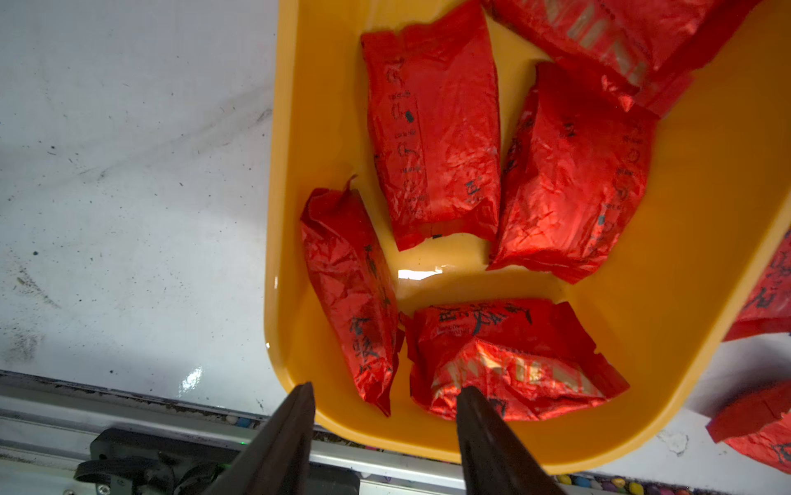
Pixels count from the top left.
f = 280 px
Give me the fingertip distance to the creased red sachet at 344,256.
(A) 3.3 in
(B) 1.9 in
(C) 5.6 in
B
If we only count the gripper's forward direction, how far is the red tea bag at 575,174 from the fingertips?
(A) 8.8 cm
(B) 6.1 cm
B
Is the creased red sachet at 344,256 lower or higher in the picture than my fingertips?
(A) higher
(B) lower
A
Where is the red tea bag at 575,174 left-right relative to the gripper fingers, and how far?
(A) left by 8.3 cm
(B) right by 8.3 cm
B
